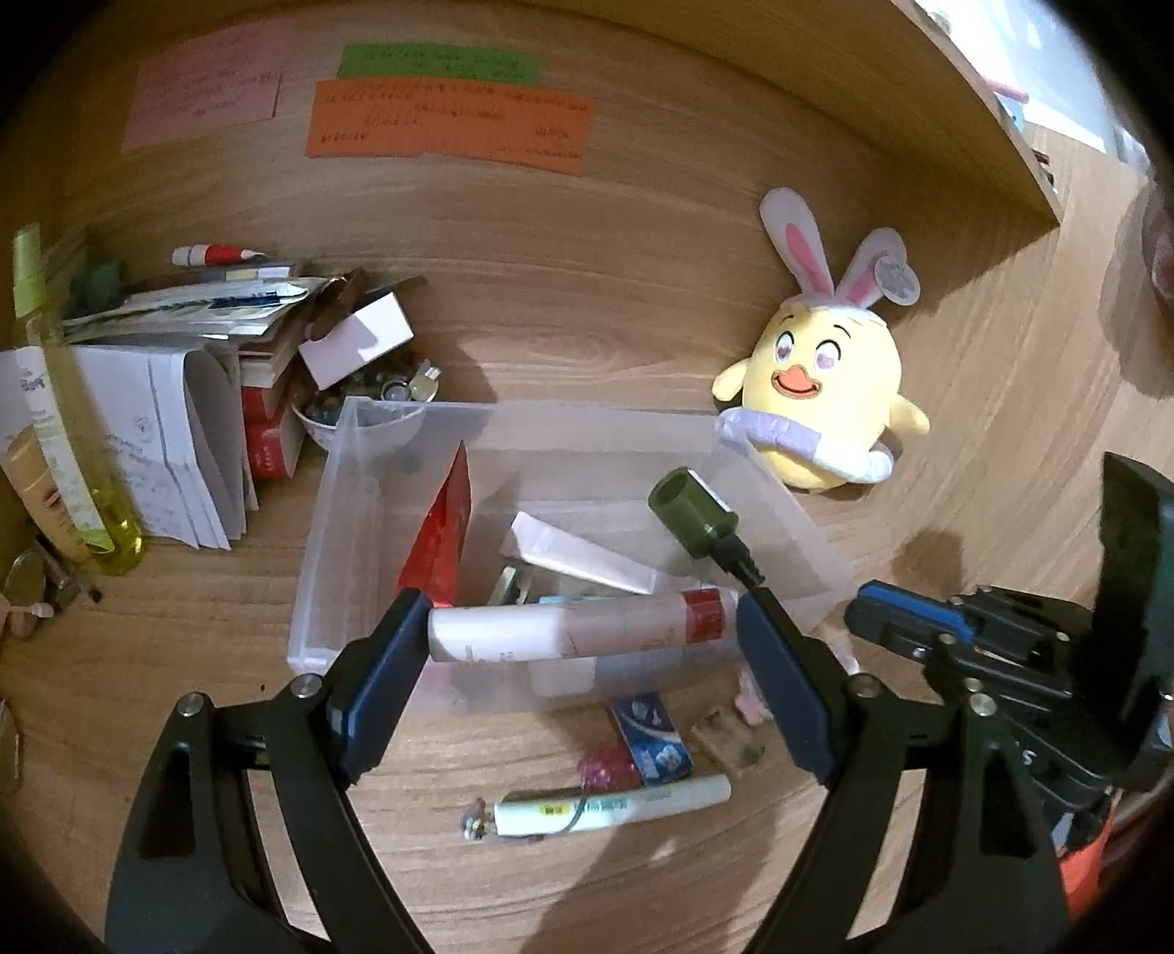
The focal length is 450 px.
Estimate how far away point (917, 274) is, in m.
0.319
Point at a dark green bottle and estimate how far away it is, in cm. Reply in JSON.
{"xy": [694, 517], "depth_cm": 28.2}
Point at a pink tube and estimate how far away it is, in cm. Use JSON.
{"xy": [579, 553], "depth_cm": 26.6}
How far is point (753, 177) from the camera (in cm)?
31.8
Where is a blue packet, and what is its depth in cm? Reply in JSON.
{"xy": [652, 738], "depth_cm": 18.8}
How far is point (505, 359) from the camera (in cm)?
37.1
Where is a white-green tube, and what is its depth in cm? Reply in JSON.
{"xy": [608, 803], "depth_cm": 15.3}
